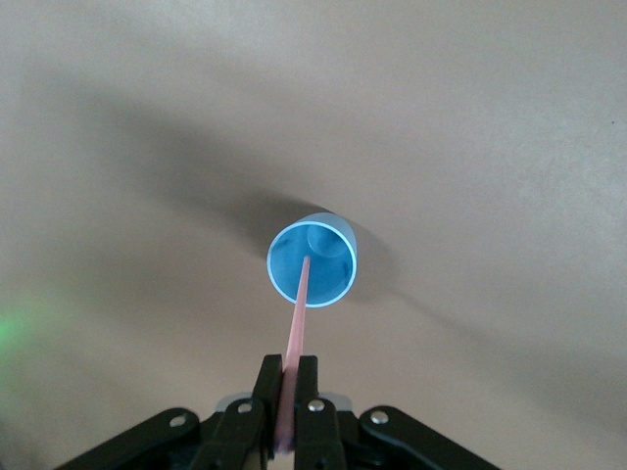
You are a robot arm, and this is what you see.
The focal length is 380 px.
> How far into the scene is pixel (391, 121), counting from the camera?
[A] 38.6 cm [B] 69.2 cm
A
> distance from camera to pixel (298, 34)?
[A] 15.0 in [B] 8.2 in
A
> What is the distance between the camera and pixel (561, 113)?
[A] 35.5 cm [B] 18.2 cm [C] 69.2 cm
A
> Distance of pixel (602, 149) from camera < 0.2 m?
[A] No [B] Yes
A
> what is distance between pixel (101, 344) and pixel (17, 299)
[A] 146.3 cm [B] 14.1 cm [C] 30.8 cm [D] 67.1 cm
B
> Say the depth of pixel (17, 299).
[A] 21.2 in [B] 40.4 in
A
